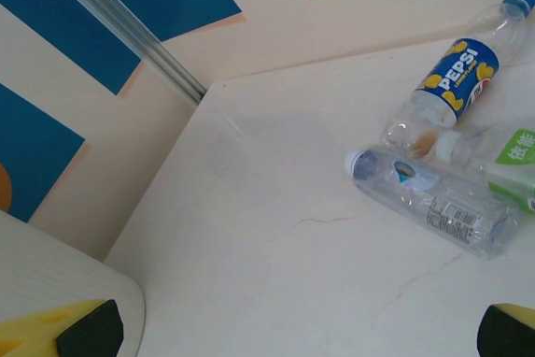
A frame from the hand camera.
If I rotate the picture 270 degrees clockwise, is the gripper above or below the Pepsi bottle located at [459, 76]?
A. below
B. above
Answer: A
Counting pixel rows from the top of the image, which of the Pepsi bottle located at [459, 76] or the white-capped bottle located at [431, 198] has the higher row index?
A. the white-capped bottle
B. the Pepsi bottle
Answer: A
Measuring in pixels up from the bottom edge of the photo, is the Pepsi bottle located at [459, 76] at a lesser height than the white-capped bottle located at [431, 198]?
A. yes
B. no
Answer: B
